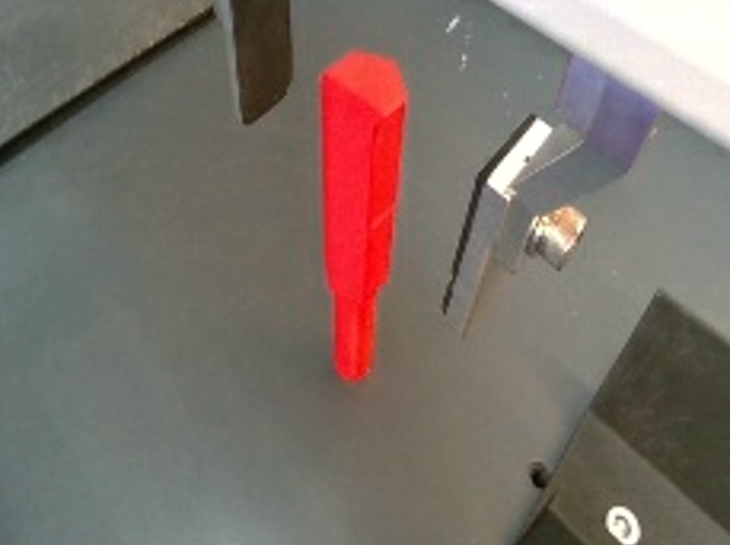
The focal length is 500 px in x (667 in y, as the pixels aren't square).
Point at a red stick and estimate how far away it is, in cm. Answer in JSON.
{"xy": [365, 97], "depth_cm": 12.1}
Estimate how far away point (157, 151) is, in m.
0.264
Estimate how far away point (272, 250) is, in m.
0.231
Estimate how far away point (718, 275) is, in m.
0.218
